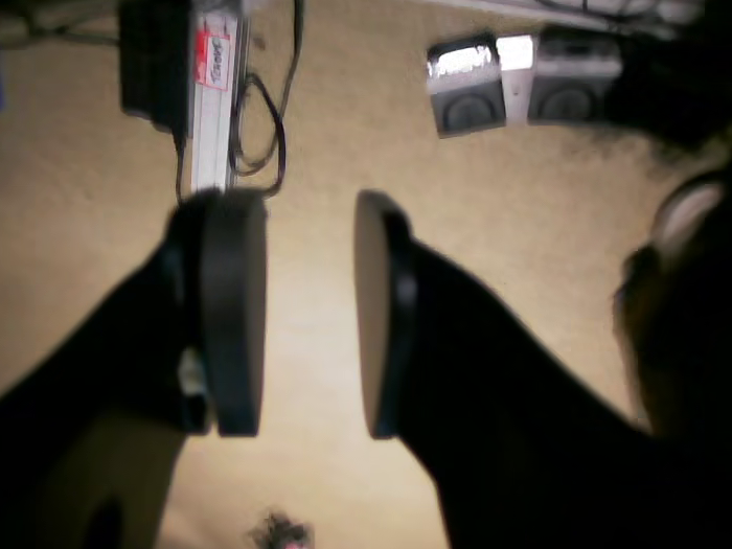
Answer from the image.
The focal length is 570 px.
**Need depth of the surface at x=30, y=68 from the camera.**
95.5 centimeters

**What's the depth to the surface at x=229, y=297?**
8.4 centimeters

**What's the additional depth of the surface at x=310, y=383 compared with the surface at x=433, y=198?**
23.5 centimeters

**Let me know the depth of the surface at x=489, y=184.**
93.1 centimeters

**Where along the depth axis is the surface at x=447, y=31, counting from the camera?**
82.1 centimeters

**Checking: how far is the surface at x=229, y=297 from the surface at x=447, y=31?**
82.6 centimeters

